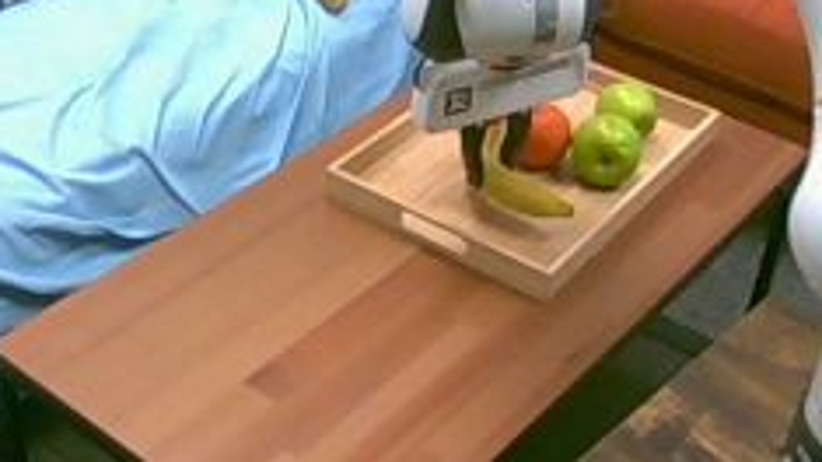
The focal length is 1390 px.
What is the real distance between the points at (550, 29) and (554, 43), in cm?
1.9
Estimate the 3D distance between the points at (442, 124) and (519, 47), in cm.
17.9
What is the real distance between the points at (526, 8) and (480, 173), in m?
0.29
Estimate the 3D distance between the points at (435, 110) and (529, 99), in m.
0.12
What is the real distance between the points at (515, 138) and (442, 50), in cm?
27.1
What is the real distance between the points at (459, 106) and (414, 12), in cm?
18.1
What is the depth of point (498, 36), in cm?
124.2
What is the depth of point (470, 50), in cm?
124.5
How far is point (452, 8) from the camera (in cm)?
121.3
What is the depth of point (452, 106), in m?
1.41
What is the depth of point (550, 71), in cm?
144.1
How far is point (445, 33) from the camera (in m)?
1.23
